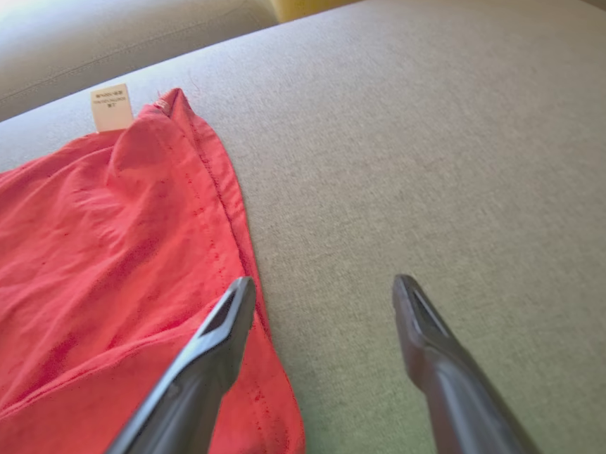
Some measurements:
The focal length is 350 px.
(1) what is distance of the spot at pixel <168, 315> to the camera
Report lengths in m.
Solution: 0.158 m
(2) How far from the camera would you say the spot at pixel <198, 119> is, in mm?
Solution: 250 mm
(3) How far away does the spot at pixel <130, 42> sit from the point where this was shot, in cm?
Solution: 50.9 cm
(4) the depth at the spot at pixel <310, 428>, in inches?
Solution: 5.2 in
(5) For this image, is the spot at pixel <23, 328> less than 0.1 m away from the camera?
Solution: no
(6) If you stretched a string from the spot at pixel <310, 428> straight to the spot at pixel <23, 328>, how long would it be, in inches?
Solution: 5.6 in
